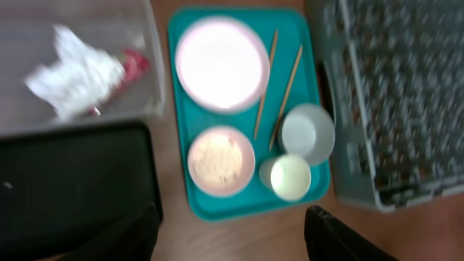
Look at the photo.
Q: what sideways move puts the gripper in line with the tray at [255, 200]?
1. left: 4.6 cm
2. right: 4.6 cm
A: 2
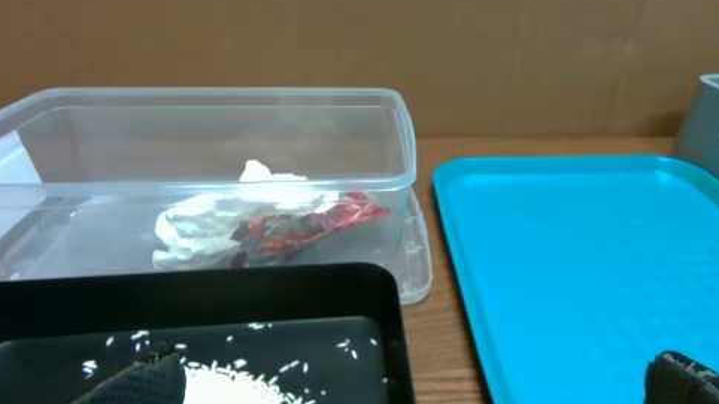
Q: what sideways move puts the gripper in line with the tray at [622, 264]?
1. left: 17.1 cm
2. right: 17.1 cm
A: 2
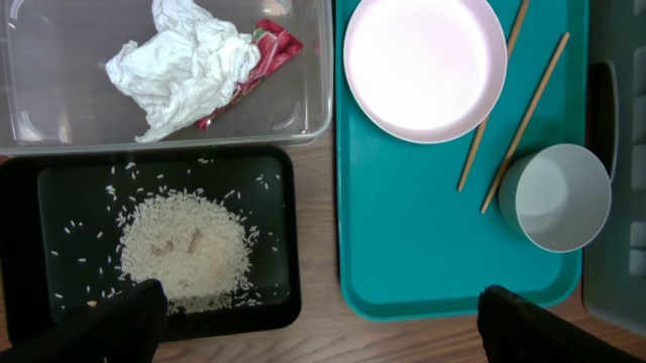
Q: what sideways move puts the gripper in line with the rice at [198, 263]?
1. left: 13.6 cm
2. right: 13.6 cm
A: 1
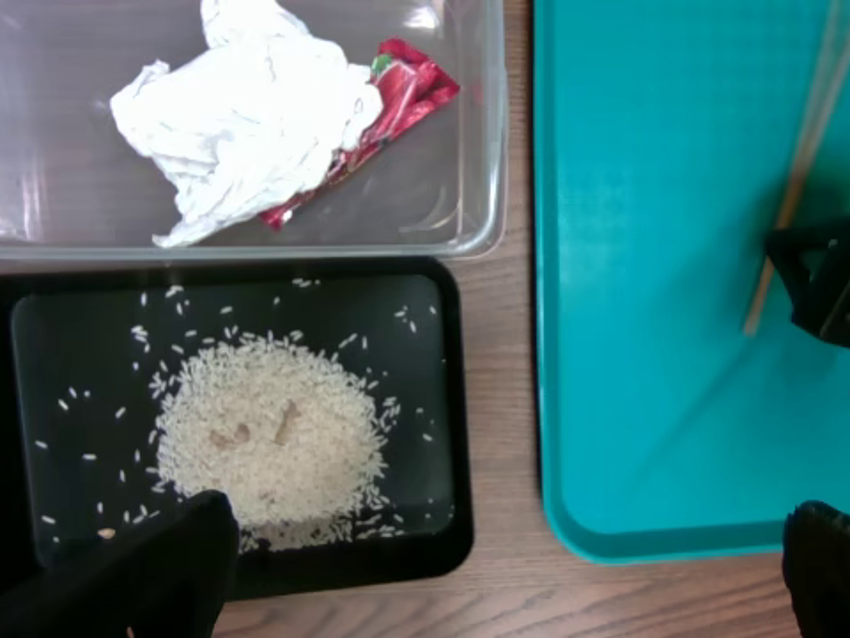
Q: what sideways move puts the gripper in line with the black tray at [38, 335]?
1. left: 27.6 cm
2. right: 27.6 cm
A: 1
